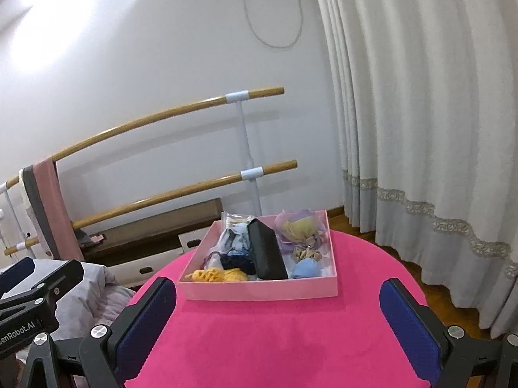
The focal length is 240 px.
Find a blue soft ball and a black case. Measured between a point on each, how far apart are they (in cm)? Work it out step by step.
Blue soft ball: pixel (306, 268), depth ~ 40.3 cm
Black case: pixel (267, 254), depth ~ 42.4 cm
Offset in the image plane ~ 7.1 cm
Depth offset = 42.4 - 40.3 = 2.1 cm
Total distance = sqrt(offset in the image plane**2 + depth offset**2) = sqrt(7.1**2 + 2.1**2) = 7.4 cm
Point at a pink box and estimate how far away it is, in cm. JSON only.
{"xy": [323, 286], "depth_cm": 36.9}
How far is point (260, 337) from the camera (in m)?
0.326
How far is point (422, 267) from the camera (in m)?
1.173
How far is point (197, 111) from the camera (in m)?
1.496
